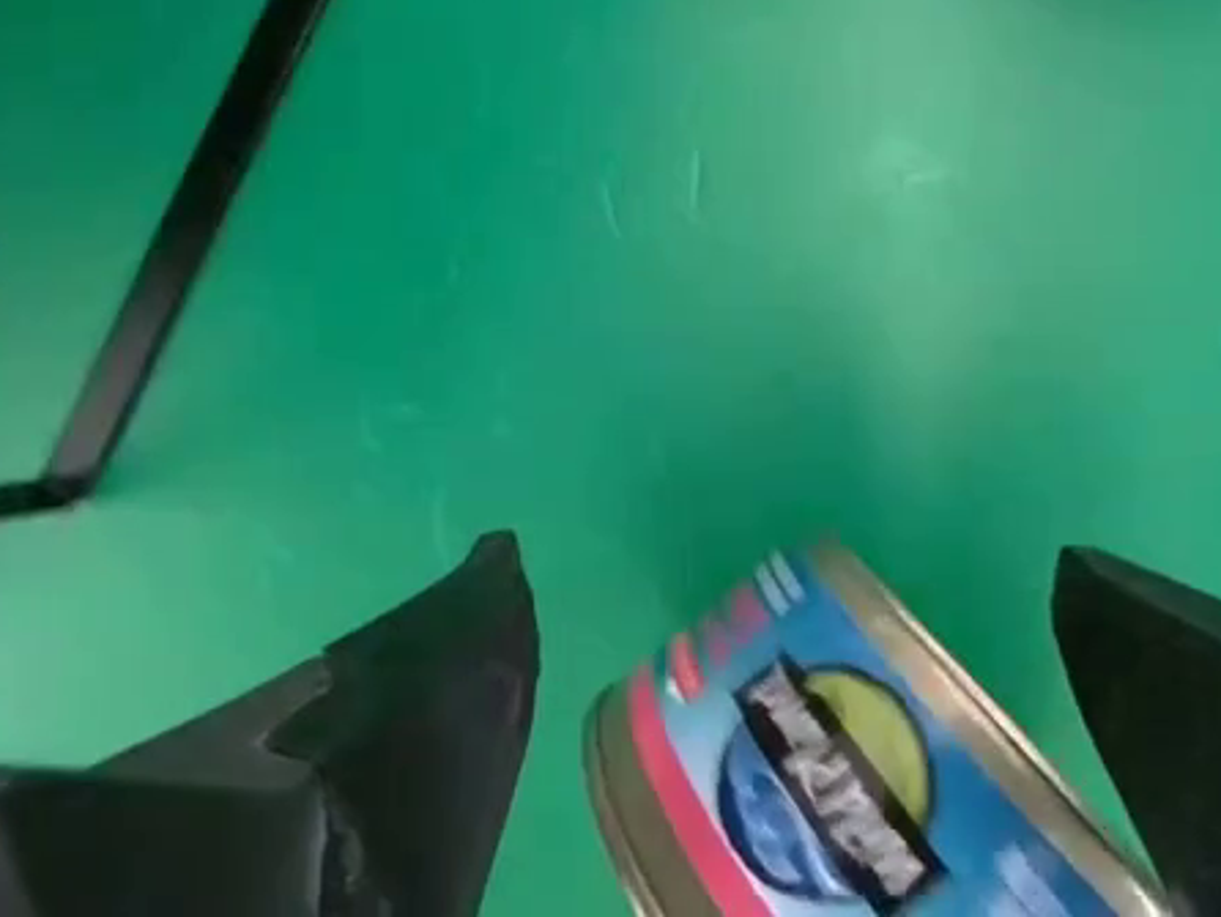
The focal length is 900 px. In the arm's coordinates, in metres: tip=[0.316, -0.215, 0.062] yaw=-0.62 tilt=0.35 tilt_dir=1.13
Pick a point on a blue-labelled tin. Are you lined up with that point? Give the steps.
Blue-labelled tin: at (833, 756)
Spot straight below the gripper: (803, 580)
Offset right in the image ≈ 0.003 m
Offset up in the image ≈ -0.018 m
Image right, in the arm's axes = (cos(yaw), sin(yaw)) = (cos(-0.62), sin(-0.62)) = (0.814, -0.581)
Image up, in the arm's axes = (-sin(yaw), cos(yaw)) = (0.581, 0.814)
Move = offset right * image right + offset up * image up = 0.003 * (0.814, -0.581) + (-0.018) * (0.581, 0.814) = (-0.008, -0.016) m
Target = tip + move = (0.316, -0.215) + (-0.008, -0.016) = (0.308, -0.231) m
Distance to move = sqrt((-0.008)^2 + (-0.016)^2) = 0.018 m
Lined up (within 0.02 m)? 0.018 < 0.02, so yes
